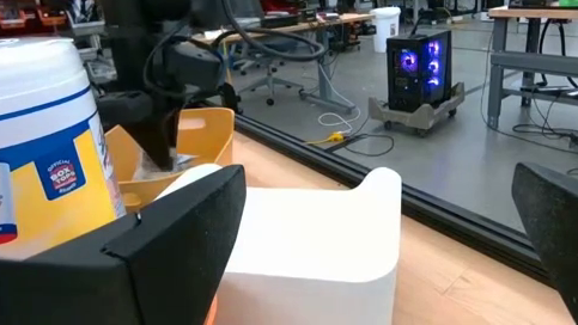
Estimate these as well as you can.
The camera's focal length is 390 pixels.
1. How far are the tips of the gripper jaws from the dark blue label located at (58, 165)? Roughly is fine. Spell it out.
fourteen centimetres
